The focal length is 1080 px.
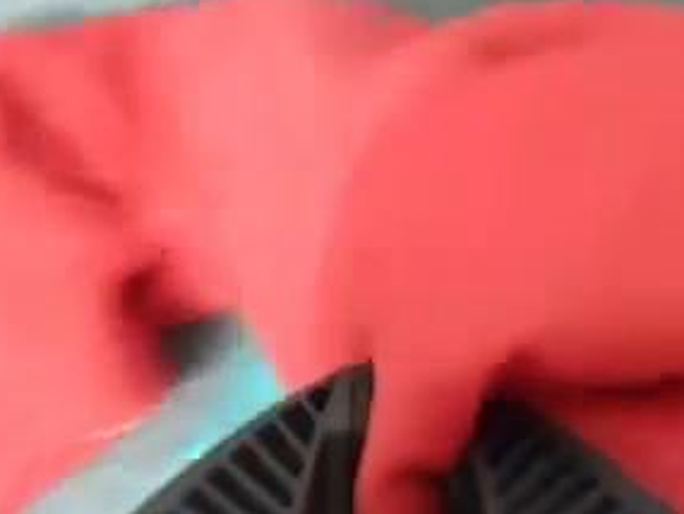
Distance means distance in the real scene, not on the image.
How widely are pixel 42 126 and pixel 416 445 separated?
16.7 cm

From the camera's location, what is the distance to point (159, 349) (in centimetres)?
28.2

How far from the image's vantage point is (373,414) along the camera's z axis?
0.126 metres

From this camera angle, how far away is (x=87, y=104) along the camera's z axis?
257 mm

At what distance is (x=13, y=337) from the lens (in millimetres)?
257

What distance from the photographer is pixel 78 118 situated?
258 millimetres

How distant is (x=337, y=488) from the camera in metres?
0.121

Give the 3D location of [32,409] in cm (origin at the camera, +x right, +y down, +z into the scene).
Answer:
(-7.0, 3.5, 25.9)

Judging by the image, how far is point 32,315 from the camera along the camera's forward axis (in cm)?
25.5

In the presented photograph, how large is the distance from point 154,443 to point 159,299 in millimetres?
48

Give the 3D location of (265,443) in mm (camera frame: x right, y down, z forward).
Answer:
(-8, 20, 120)

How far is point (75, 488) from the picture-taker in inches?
11.63

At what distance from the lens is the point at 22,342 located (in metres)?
0.256

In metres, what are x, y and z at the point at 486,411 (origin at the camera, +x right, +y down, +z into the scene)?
(0.017, 0.018, 0.126)
